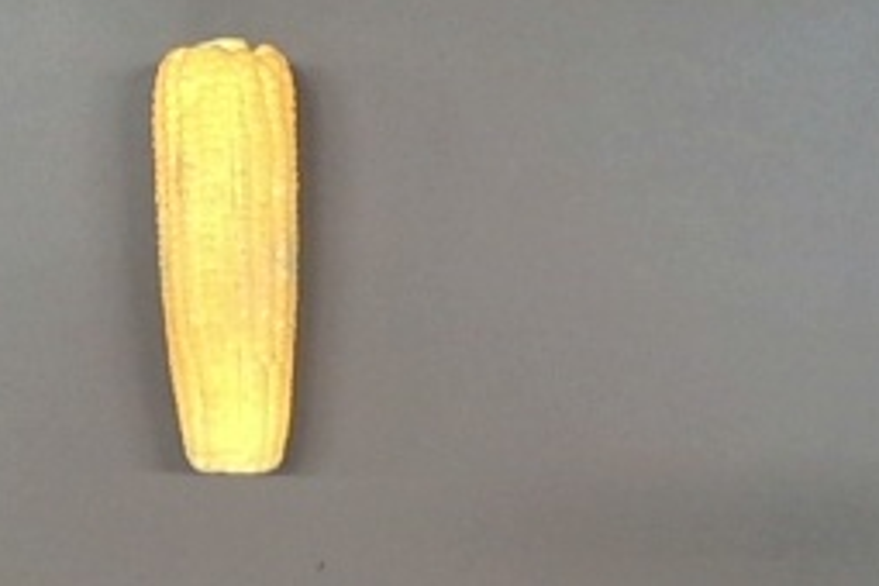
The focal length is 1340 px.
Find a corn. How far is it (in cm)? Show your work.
Location: (225, 98)
Edges: (225, 39), (225, 470)
Size in the image = 470 - 39 = 431 px
Real size ≈ 15.3 cm
Depth = focal length · real size / size in the image = 1340 · 15.3 / 431 = 47.6 cm
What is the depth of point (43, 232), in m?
0.509
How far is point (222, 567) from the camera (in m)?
0.530
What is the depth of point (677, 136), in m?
0.511
